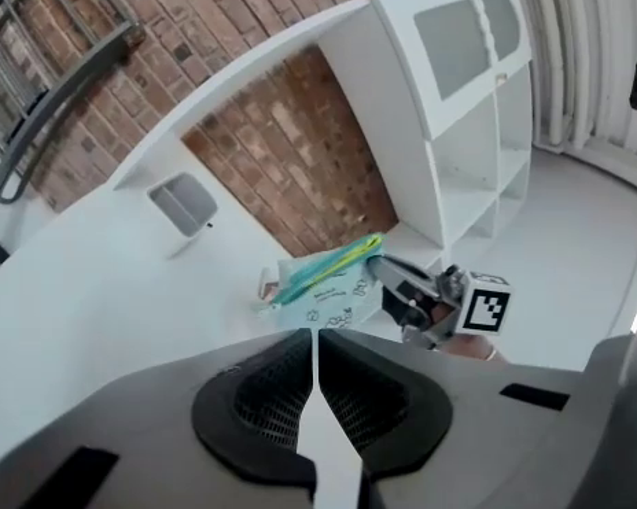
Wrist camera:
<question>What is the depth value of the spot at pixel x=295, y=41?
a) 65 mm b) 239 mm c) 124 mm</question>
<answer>b)</answer>
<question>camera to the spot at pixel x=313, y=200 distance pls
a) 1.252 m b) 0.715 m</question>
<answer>b)</answer>
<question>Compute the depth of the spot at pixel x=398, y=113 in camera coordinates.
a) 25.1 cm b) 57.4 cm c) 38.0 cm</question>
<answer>c)</answer>
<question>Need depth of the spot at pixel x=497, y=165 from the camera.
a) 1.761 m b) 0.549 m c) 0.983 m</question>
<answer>b)</answer>
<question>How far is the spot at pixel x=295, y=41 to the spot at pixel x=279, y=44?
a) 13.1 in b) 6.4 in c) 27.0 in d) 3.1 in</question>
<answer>d)</answer>
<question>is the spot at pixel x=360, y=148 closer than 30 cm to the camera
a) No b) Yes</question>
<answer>a)</answer>
